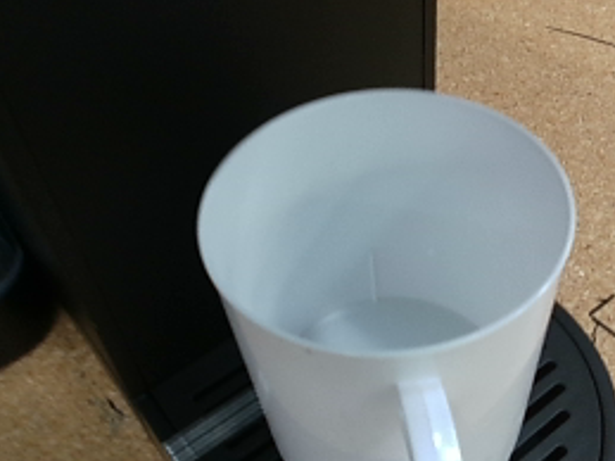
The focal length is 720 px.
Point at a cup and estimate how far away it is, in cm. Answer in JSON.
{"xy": [392, 243], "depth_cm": 19.8}
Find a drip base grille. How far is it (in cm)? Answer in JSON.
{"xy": [575, 421], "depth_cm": 19.6}
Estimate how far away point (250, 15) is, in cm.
16.4
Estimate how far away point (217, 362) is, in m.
0.22
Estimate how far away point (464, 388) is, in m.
0.13
